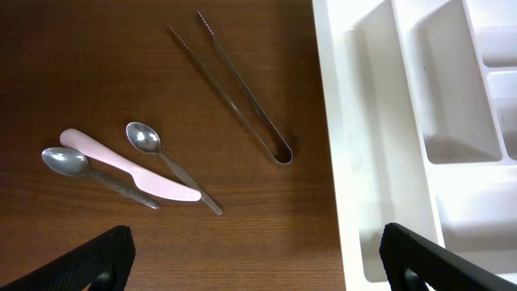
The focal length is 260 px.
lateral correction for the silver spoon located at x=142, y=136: Left.
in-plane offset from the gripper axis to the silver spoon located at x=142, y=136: 13 cm left, 4 cm down.
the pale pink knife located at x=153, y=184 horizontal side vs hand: Left.
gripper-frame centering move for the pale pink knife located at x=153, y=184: 11 cm left, 9 cm down.
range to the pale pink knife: 29 cm.
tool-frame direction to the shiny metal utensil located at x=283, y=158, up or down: Down.
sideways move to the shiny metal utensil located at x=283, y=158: 3 cm right.
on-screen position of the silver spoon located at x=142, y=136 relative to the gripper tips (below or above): Above.
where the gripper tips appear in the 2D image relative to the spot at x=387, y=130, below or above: Below.
